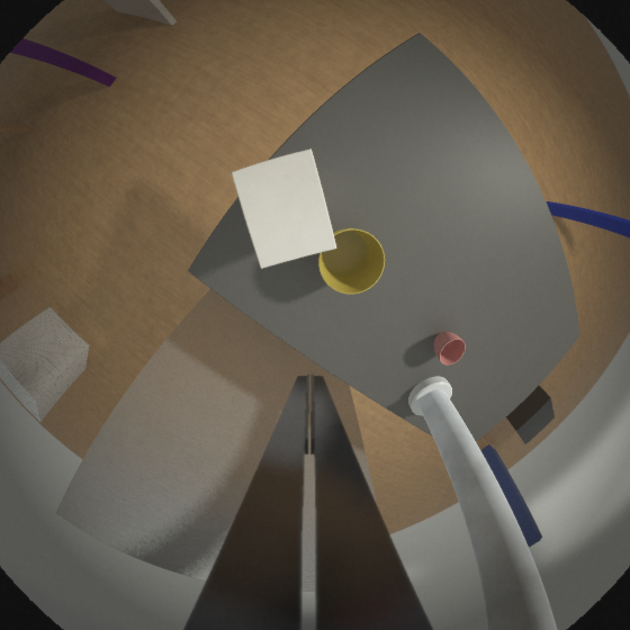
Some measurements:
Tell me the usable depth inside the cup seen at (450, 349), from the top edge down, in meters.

0.033 m.

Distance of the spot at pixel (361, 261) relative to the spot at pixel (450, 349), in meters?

0.226 m.

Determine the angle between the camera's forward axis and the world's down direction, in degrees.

26 degrees.

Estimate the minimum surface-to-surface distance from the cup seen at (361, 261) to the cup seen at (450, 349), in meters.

0.169 m.

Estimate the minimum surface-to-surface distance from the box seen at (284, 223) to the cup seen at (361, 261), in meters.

0.005 m.

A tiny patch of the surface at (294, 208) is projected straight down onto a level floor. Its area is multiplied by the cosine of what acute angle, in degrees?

0 degrees.

